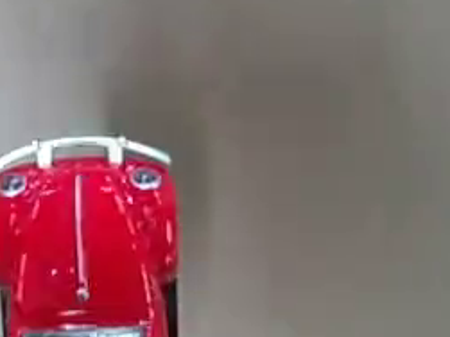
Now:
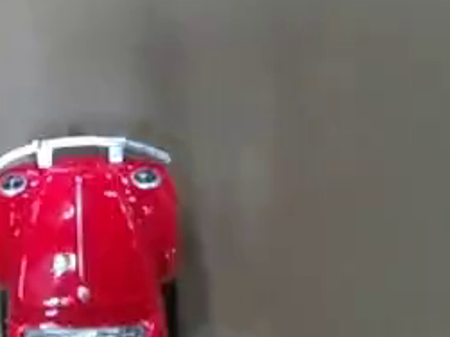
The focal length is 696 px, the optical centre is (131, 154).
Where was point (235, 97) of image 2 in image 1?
out of view
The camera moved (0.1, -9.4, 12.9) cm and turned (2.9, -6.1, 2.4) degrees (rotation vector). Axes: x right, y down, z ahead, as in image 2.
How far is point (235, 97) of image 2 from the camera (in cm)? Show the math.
In image 1: out of view, so can't triangulate
Depth ≈ 18.4 cm
